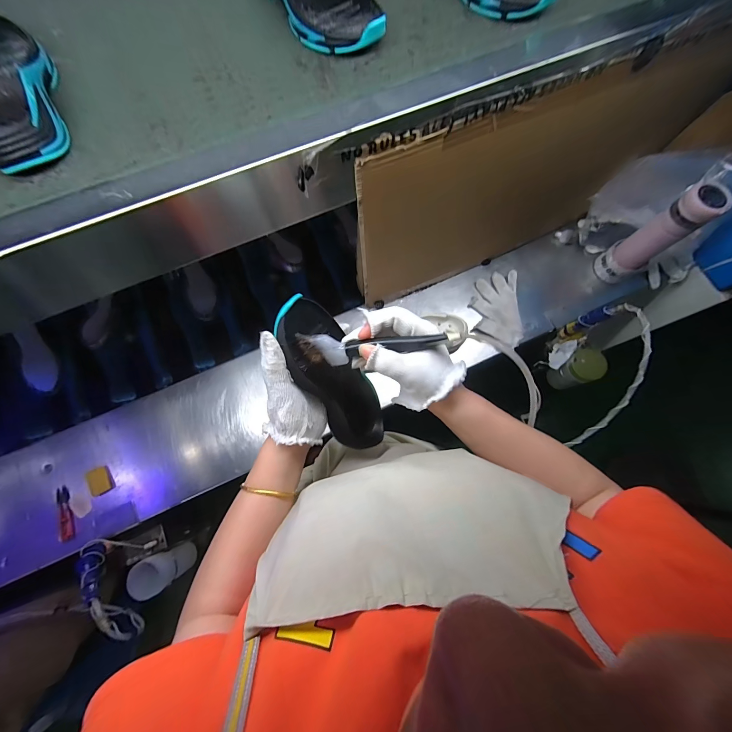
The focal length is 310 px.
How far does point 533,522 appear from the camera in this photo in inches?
8.61

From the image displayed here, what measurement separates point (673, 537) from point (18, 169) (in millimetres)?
647

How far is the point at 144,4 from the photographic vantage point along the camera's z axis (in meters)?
0.373

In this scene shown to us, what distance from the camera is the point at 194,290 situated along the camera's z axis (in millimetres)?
738

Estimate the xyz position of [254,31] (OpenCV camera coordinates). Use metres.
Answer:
(-0.129, -0.388, 0.361)

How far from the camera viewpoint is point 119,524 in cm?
61.0

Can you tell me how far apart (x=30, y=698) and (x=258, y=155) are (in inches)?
45.67

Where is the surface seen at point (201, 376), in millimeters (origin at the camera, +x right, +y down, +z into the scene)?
(-365, 24, 691)

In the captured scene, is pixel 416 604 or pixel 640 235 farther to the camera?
pixel 640 235

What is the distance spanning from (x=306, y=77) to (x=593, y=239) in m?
0.757

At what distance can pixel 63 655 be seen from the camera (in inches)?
28.54

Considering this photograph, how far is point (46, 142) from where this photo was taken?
29.7 cm

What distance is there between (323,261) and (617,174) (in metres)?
0.667

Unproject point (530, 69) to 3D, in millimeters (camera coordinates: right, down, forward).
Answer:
(181, -327, 343)

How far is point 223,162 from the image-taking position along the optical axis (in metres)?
0.308

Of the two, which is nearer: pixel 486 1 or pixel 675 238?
pixel 486 1

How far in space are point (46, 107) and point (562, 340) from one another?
0.907 meters

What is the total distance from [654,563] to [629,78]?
580 millimetres

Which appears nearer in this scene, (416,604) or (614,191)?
(416,604)

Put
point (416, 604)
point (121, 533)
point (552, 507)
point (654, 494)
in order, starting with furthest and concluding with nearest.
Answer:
point (121, 533) → point (654, 494) → point (552, 507) → point (416, 604)

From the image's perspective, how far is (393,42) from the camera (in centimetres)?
35.7

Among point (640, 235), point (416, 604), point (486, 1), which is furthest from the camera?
point (640, 235)

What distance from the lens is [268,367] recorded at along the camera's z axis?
0.310 metres
